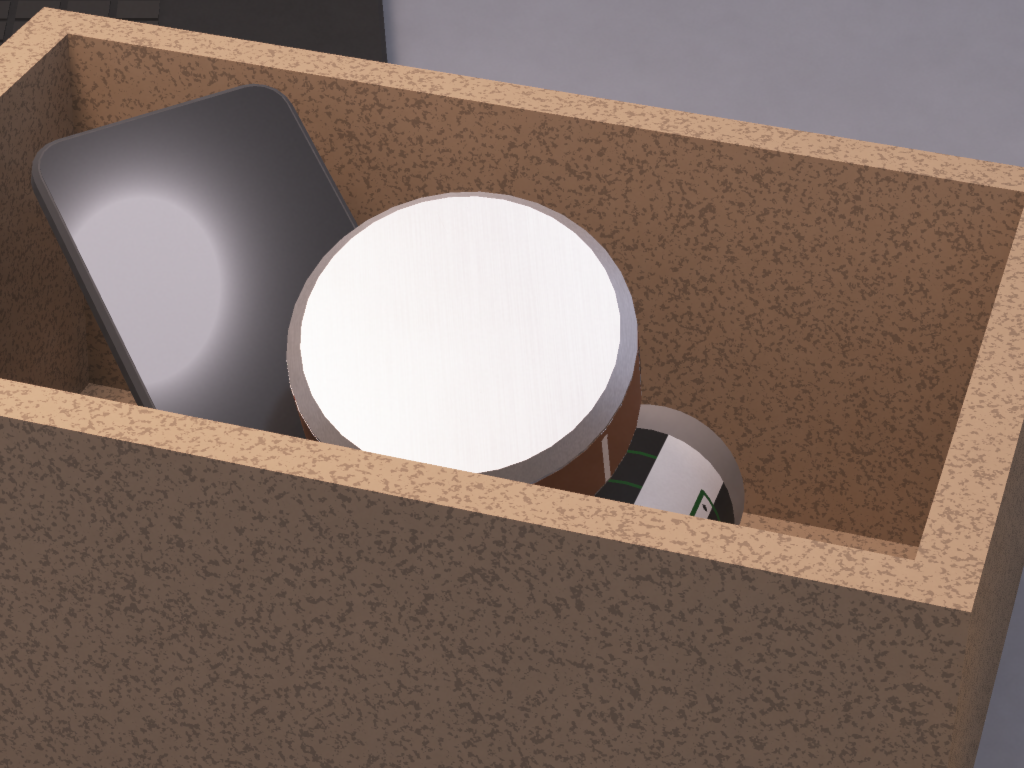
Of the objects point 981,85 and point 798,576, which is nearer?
point 798,576

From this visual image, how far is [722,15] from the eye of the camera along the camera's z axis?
107.8 centimetres

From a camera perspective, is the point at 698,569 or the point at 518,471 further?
the point at 518,471

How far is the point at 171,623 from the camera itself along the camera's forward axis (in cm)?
61.4

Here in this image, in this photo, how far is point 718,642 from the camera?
570 millimetres

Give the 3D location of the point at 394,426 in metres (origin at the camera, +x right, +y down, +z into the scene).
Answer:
(-0.028, 0.010, 0.636)

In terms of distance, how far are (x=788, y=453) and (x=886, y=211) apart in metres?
0.084

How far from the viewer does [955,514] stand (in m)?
0.576

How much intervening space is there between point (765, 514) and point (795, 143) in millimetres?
116

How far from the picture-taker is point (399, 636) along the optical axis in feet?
1.954

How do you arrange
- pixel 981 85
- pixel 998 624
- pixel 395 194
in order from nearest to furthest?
pixel 998 624
pixel 395 194
pixel 981 85

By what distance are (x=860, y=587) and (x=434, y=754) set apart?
114 mm

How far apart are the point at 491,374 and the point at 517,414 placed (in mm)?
13

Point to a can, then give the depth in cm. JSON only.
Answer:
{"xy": [471, 343], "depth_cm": 64.5}

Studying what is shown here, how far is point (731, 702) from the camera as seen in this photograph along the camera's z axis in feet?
1.894

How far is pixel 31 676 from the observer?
63.5cm

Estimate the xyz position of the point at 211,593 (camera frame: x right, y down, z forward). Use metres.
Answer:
(-0.067, 0.047, 0.605)

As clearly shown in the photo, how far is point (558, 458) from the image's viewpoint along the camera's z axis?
0.631 m
